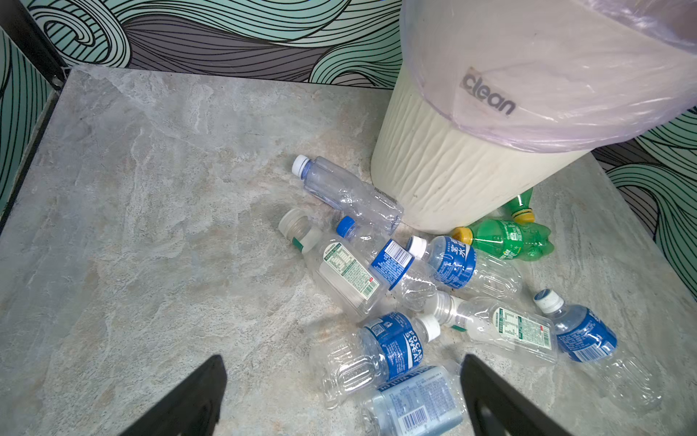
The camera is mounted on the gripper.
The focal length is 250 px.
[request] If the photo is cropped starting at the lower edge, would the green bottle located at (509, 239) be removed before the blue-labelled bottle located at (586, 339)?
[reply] no
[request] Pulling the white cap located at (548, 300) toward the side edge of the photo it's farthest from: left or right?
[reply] left
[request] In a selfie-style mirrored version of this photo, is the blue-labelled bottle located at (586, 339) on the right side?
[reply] no
